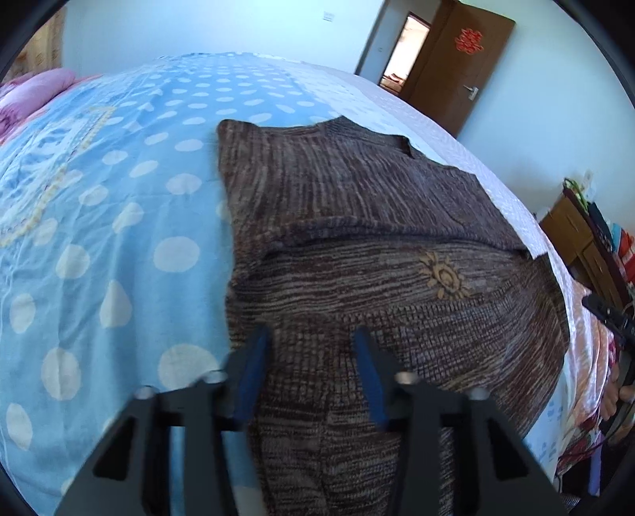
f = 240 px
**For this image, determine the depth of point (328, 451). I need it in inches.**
3.5 inches, roughly.

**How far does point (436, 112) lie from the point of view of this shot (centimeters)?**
Its depth is about 184.6 centimeters.

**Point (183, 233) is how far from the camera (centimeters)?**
Depth: 14.4 centimeters.

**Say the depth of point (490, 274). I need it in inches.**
About 8.0 inches from the camera.

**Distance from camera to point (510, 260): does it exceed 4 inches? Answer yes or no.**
yes

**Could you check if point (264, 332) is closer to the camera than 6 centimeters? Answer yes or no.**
no

